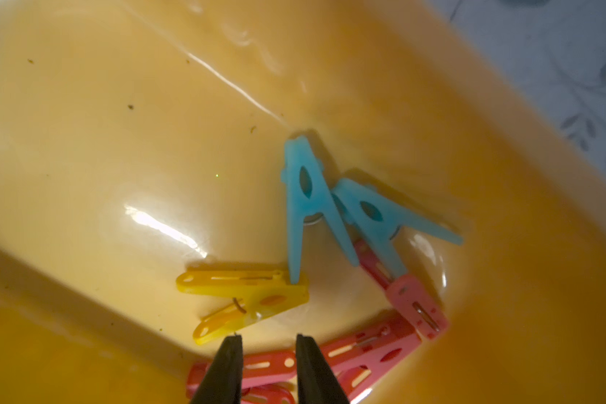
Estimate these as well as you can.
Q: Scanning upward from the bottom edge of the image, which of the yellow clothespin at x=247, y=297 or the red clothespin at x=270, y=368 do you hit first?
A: The red clothespin.
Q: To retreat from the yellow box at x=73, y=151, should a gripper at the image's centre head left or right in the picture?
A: Right.
